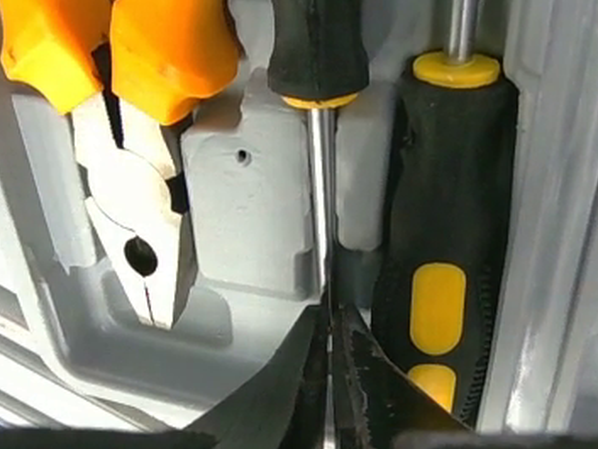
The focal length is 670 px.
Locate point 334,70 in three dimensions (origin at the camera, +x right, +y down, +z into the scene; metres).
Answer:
(0.006, -0.025, 0.107)

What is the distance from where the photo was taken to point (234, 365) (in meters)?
0.175

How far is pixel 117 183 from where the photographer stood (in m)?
0.142

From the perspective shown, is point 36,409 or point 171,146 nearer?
point 171,146

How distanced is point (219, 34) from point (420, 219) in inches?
1.89

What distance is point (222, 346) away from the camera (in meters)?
0.176

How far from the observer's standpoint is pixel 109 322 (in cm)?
18.4

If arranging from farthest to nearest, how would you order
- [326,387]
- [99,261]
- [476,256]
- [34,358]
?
[34,358], [99,261], [476,256], [326,387]

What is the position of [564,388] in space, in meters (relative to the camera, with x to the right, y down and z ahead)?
(0.055, 0.034, 0.134)

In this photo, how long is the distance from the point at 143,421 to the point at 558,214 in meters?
0.157

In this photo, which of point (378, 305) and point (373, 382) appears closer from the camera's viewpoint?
point (373, 382)

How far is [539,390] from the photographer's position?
0.135 meters

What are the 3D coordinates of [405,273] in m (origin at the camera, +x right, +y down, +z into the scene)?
(0.020, 0.009, 0.123)

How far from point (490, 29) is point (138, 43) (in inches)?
2.35

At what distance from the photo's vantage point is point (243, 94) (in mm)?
128

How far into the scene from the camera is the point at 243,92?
128 millimetres

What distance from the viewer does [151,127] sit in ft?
0.424

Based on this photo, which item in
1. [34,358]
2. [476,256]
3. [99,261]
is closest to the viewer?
[476,256]

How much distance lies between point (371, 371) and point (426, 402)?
0.043ft

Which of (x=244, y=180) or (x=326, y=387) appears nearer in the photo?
(x=326, y=387)

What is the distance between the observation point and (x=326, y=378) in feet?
0.322

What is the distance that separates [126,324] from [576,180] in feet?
0.407

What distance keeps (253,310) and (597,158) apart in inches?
3.47
